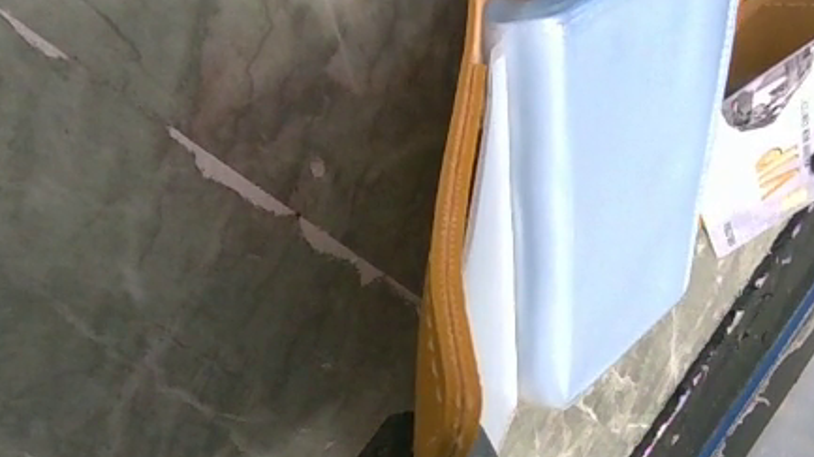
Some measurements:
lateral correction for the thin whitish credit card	right
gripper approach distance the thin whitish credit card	9.2 centimeters
